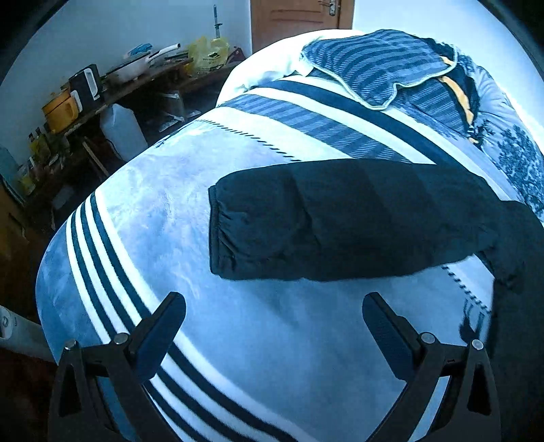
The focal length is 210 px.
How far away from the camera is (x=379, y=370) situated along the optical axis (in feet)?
0.42

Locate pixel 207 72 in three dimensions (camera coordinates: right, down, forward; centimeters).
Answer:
(-38.8, -96.2, 91.8)

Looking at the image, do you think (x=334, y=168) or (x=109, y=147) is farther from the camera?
(x=109, y=147)

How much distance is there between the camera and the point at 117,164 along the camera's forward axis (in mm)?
896

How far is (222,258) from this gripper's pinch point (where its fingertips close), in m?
0.04

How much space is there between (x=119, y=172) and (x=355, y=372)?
1.338 ft

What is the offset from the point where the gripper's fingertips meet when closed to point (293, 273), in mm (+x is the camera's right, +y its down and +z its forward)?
(16, -6, 25)

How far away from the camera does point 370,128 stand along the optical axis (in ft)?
1.11

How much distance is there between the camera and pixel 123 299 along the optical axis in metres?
0.16

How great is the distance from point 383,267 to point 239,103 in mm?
436

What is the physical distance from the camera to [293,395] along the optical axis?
12.1 centimetres

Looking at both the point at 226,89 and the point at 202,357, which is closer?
the point at 202,357

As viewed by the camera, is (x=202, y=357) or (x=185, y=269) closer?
(x=202, y=357)

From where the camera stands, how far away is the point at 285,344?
14.2cm

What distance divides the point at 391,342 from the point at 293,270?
93mm

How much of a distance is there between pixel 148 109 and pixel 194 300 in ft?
4.64

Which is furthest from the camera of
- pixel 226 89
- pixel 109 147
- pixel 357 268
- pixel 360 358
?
pixel 109 147

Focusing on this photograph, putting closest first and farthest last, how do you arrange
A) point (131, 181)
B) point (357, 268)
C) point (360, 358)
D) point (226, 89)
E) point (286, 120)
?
point (360, 358) → point (357, 268) → point (131, 181) → point (286, 120) → point (226, 89)

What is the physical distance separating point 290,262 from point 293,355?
0.07 m

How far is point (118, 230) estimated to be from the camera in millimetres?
204

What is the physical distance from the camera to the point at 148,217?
0.701 feet

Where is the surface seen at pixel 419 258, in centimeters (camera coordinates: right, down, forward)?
(14.4, 2.3, 16.8)

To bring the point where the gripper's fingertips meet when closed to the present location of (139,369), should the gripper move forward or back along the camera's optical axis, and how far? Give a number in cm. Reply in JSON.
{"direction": "back", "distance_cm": 7.9}

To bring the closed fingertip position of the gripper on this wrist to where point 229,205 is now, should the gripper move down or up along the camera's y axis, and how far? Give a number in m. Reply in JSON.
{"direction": "up", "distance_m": 0.057}

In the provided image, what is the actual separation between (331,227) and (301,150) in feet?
0.52

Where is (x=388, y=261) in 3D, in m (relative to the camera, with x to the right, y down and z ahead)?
(0.104, 0.025, 0.167)

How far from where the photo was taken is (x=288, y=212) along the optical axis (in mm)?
169
